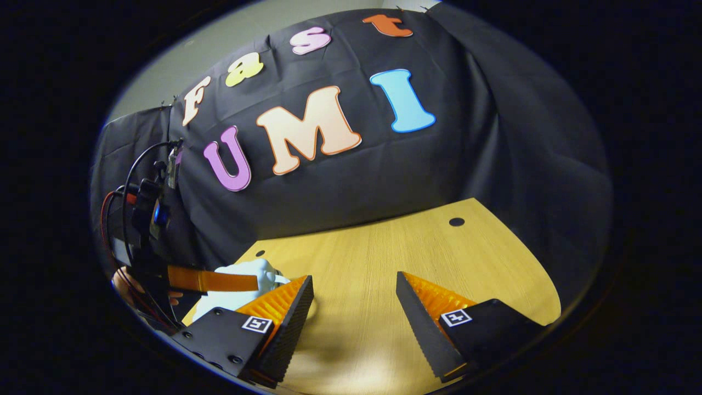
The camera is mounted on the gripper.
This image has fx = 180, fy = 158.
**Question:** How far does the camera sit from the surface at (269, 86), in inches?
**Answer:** Close to 22 in.

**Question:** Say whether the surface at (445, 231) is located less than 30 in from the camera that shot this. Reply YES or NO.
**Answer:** YES.

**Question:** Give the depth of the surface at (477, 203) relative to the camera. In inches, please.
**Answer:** Approximately 23 in.

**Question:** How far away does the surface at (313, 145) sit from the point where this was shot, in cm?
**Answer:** 63 cm.

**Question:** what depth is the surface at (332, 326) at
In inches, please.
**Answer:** It's roughly 13 in from the lens.

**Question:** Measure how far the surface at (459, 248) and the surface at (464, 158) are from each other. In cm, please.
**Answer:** Just about 43 cm.

